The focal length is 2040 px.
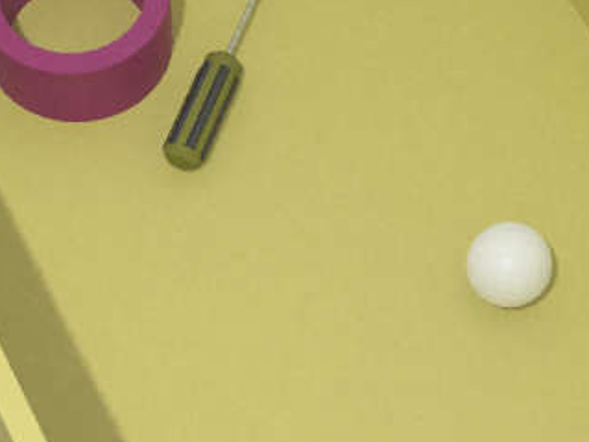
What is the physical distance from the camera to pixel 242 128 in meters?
1.083

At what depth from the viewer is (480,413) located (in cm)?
100.8

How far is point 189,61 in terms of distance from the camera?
110.2 cm

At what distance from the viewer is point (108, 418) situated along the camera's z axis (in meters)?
1.004

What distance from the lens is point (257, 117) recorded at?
1.086m
